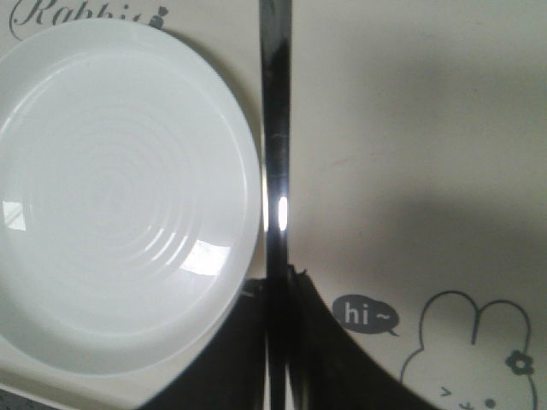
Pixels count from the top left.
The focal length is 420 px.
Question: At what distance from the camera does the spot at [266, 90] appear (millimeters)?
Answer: 90

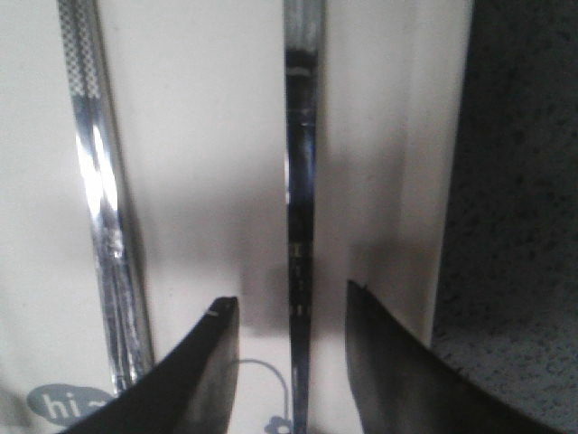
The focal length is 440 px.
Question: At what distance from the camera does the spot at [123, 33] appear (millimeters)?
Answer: 110

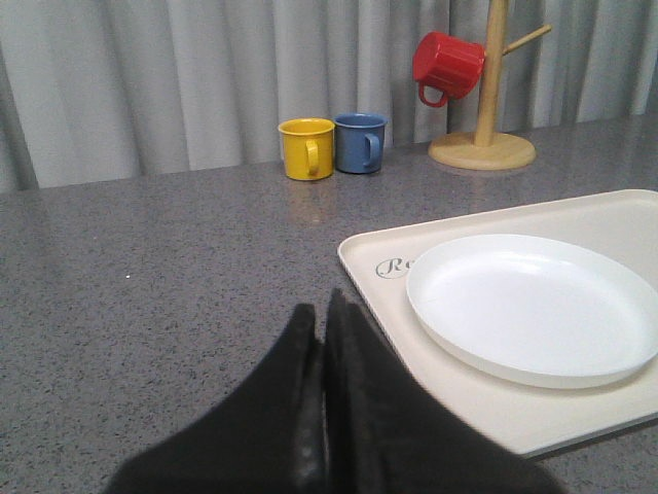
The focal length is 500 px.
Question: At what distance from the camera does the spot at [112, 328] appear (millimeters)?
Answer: 404

